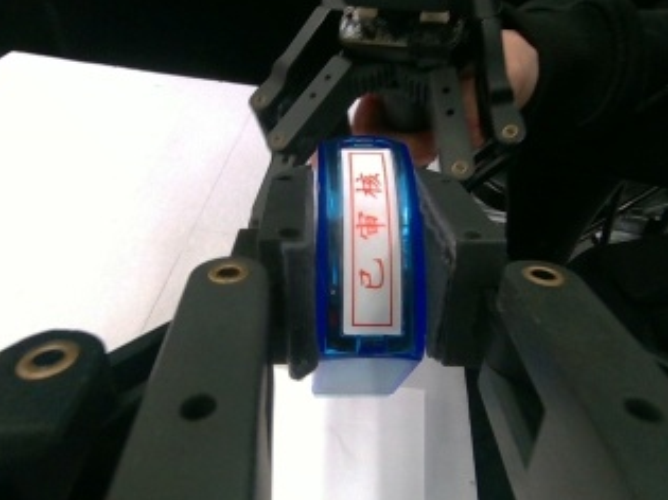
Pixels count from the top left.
Q1. Of the surface at <374, 49> and the blue stamp at <367, 255>, which has the smaller depth? Reply in plain English.
A1. The blue stamp at <367, 255> is nearer.

Q2. Of the surface at <211, 350> and the surface at <367, 287>, which has the smaller depth? Reply in plain English.
A2. The surface at <211, 350> is nearer.

Q3. Of the surface at <289, 66> and the surface at <22, 77>, which has the smaller depth? Reply in plain English.
A3. The surface at <289, 66> is nearer.

Q4. Of the surface at <130, 151> and the surface at <172, 96>, which has the smaller depth? Reply in plain English.
A4. The surface at <130, 151> is nearer.

Q5. How far apart are the surface at <211, 350> and the blue stamp at <367, 255> in real space, point to point? Reply in plain English.
A5. Just about 4.6 centimetres.

Q6. Determine the distance from the surface at <374, 49> to the surface at <367, 287>. Reply in plain English.
A6. My estimate is 11.9 centimetres.

Q7. How far is the surface at <130, 151> located from the surface at <22, 77>? Reply in plain English.
A7. Best guess: 19.8 centimetres.

